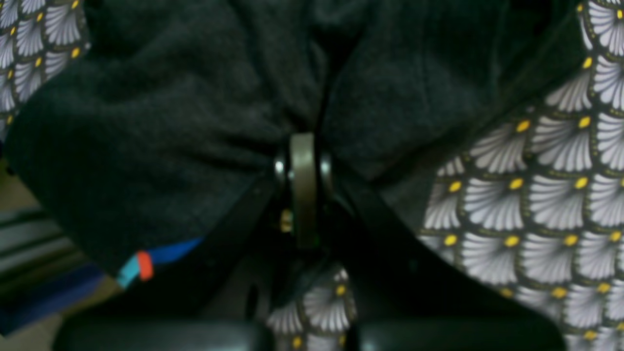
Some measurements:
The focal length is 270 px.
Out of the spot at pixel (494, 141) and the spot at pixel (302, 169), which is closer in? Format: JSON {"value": "spot at pixel (302, 169)"}
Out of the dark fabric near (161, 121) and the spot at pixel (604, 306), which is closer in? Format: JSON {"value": "dark fabric near (161, 121)"}
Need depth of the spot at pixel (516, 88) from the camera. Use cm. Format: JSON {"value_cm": 11.2}
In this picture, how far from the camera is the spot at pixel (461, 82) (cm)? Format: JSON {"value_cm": 10.6}
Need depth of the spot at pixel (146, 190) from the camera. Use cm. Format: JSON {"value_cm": 11.0}
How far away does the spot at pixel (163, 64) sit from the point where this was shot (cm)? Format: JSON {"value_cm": 10.7}
